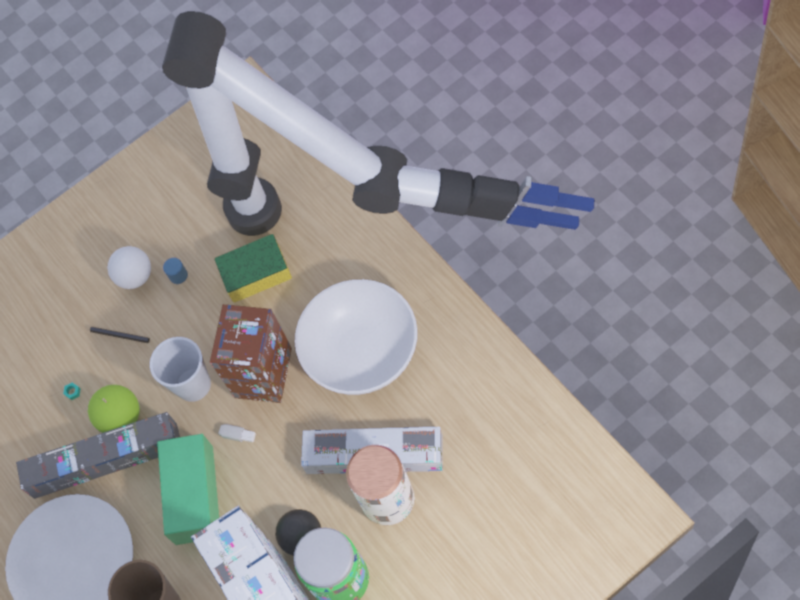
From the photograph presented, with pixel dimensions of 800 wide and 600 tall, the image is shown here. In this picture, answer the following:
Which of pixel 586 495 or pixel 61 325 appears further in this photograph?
pixel 61 325

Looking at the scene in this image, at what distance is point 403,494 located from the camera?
1.59 meters

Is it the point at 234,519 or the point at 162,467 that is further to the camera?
the point at 162,467

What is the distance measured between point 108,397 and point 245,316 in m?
0.21

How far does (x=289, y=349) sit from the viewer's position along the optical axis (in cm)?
175.3

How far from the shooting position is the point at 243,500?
1.69 m

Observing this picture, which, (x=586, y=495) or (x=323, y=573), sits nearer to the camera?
(x=323, y=573)

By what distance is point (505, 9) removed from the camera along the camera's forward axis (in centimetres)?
306.4

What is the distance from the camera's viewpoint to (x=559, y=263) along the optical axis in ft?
9.15

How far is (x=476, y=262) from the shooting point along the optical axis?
2813mm

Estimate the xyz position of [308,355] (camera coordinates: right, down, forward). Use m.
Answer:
(-0.117, 0.071, 1.732)

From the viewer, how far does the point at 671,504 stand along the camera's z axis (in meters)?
1.62

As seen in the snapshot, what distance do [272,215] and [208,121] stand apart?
24.6 cm

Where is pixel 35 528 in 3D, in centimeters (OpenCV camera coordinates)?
(-45.7, 28.7, 169.8)

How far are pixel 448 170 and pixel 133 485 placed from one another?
1.845ft

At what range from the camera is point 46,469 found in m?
1.69

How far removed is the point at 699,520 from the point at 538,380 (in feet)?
3.17
